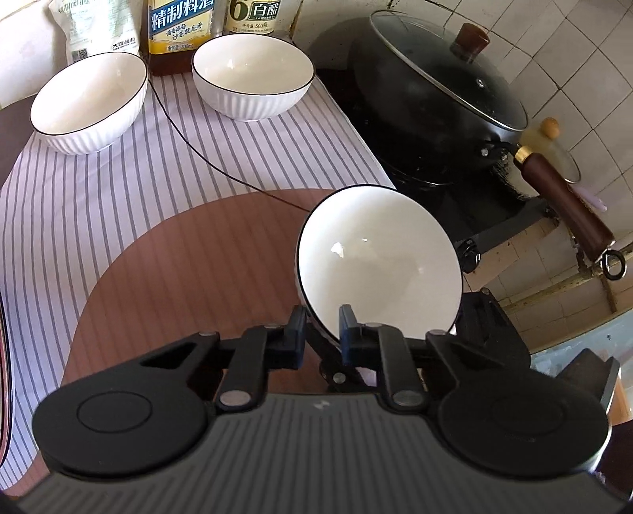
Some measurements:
[INFO] foreground pick, the table located at (178, 277) vs the spot at pixel (470, 128): The table located at (178, 277)
[INFO] the spot at pixel (167, 351) distance from viewpoint: 8 centimeters
[INFO] real distance the spot at pixel (450, 378) to the spot at pixel (129, 181): 25 centimeters
